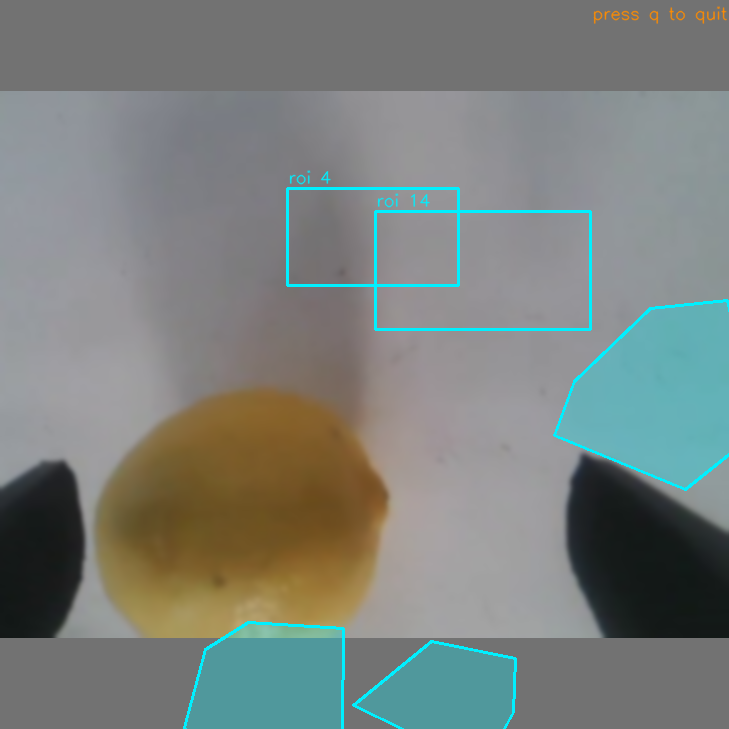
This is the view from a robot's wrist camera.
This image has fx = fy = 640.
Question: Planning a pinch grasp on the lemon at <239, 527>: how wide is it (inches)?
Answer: About 2.3 inches.

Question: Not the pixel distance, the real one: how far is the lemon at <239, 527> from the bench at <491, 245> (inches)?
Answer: I get 3.5 inches.

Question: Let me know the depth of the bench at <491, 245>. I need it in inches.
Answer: 6.2 inches or so.

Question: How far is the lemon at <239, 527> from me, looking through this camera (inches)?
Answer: The camera is 4.7 inches from the lemon at <239, 527>.

